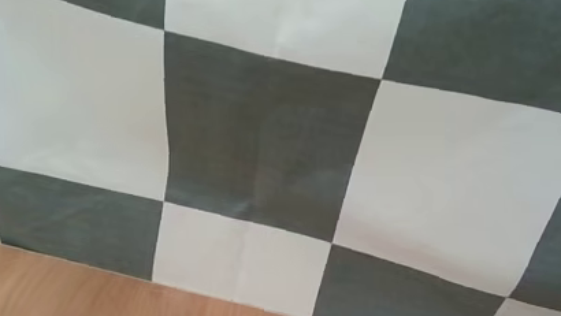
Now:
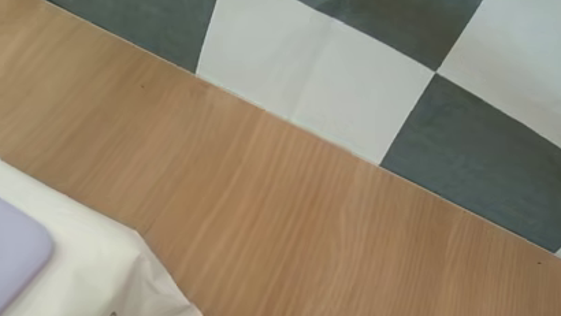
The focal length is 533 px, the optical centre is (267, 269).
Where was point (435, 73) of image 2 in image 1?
[332, 243]
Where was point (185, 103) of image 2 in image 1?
[147, 304]
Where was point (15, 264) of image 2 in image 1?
out of view
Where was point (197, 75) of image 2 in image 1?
[153, 282]
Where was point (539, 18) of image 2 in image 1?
[387, 195]
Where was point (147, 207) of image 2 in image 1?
out of view
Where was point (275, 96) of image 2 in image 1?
[217, 285]
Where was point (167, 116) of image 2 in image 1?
out of view
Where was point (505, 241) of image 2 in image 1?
out of view
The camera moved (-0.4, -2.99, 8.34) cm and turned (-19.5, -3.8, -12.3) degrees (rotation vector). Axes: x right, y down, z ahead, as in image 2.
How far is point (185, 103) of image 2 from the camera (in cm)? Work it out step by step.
Match in image 1: (147, 304)
Lens distortion: small
Corrected for the turn = (147, 304) rotated by (19.5, 3.8, 12.3) degrees = (194, 97)
Shift in x = 194 − 185 = 9 px, too small to triangulate
Estimated depth ≈ 38.2 cm
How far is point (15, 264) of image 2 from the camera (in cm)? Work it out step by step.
Match in image 1: out of view, so can't triangulate
Estimated depth ≈ 20.8 cm
